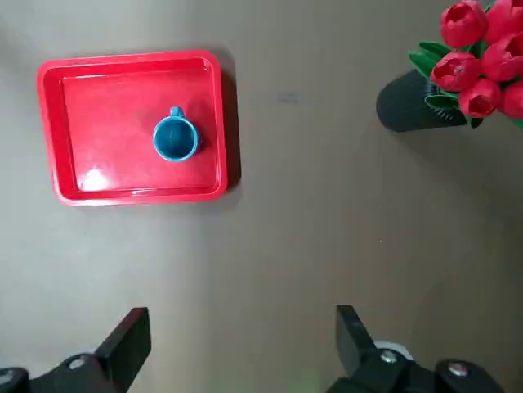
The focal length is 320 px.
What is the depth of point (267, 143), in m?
0.59
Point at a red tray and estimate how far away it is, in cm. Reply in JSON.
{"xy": [102, 104], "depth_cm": 59.0}
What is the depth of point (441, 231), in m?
0.61
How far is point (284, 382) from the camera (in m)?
0.67
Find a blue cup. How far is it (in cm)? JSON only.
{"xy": [175, 137], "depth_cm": 58.4}
